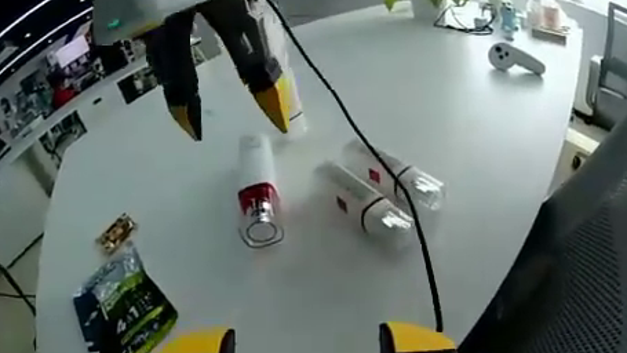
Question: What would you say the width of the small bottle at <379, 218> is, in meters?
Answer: That'd be about 0.032 meters.

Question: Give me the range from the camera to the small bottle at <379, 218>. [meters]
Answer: 0.240 meters, roughly.

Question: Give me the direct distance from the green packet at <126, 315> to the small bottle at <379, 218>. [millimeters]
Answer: About 265 millimeters, straight-line.

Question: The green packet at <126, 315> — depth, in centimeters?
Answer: 23.9 centimeters, roughly.

